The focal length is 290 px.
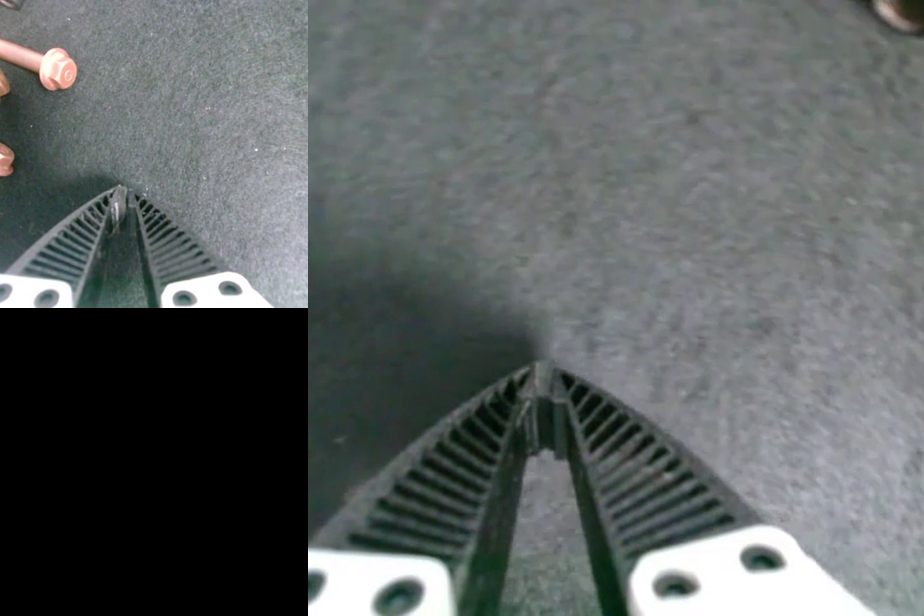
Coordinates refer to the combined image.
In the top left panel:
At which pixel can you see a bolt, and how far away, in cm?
[16,56], 15.2 cm

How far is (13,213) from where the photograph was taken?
152mm

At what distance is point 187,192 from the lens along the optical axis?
140 millimetres

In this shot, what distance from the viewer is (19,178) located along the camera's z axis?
0.504 feet

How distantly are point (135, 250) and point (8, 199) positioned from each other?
0.250ft

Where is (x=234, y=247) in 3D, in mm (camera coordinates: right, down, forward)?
(36, 42, 135)

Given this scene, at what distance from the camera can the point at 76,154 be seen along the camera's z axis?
150mm

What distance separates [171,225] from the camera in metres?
0.103

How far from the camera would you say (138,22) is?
0.496 feet

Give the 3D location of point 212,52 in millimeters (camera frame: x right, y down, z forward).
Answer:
(29, -49, 145)

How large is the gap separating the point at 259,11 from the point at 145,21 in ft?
0.183

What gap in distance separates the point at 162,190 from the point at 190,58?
6.7 cm

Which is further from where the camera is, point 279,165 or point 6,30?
point 6,30

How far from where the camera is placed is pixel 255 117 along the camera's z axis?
139 mm

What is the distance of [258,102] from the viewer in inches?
5.50

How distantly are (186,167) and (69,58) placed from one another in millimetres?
78
